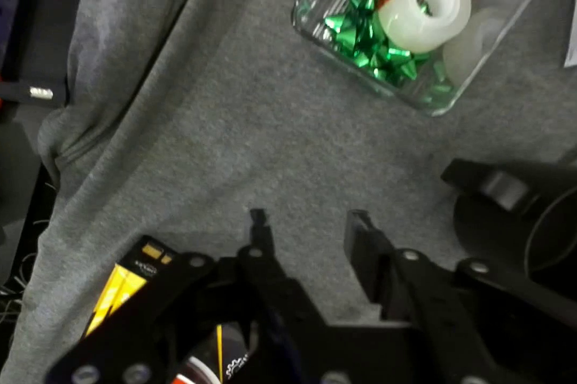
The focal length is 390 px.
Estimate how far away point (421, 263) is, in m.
0.120
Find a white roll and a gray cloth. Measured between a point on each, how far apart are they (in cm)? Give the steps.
White roll: pixel (425, 31), depth ≈ 24.5 cm
Gray cloth: pixel (220, 160), depth ≈ 31.5 cm
Offset across the image ≈ 15.2 cm
Depth offset = 31.5 − 24.5 = 7.0 cm
Straight-line distance = √(offset across the image² + depth offset²) = √(15.2² + 7.0²) = 16.7 cm
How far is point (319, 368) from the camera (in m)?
0.071
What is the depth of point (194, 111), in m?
0.309
